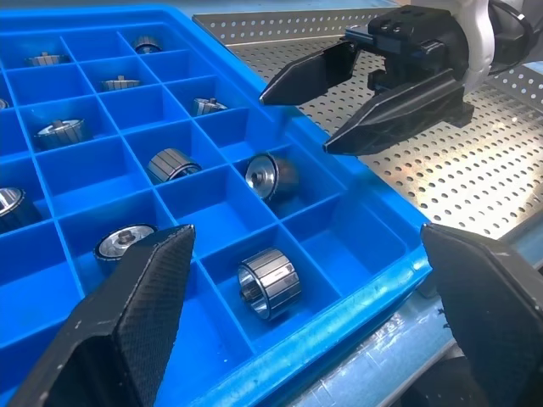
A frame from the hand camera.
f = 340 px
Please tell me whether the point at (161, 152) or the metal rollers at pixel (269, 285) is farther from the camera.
point at (161, 152)
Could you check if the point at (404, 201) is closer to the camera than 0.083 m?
Nope.
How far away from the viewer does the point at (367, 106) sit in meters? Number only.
0.169
